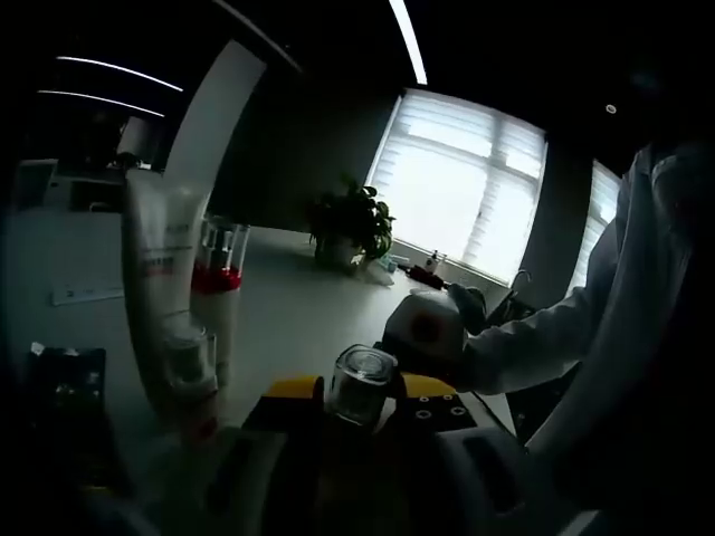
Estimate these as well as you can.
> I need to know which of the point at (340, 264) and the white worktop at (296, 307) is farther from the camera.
The point at (340, 264) is deeper.
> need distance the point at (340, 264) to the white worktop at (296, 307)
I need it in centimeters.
approx 45.1 centimeters
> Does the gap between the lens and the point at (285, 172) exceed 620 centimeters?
No
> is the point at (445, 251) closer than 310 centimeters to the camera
Yes
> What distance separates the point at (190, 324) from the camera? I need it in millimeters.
I'd estimate 97 millimeters.
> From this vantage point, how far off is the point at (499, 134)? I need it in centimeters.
188.8 centimeters, roughly.
